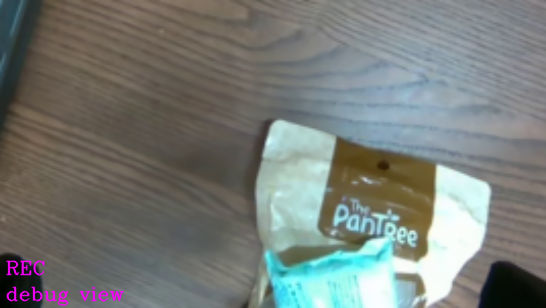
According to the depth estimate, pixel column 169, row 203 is 32.7 centimetres from the camera.
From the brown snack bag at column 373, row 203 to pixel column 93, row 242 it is 19.8 centimetres.
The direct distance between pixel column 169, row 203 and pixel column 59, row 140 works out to 9.1 centimetres.
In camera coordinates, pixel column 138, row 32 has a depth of 31.5 centimetres.
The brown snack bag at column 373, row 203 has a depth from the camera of 28.9 centimetres.
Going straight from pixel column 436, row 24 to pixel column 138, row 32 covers 20.7 centimetres.
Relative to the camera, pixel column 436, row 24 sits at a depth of 31.4 centimetres.
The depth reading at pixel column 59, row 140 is 32.2 centimetres.
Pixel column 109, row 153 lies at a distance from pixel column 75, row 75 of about 6.0 centimetres.
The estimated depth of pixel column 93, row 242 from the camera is 33.0 centimetres.
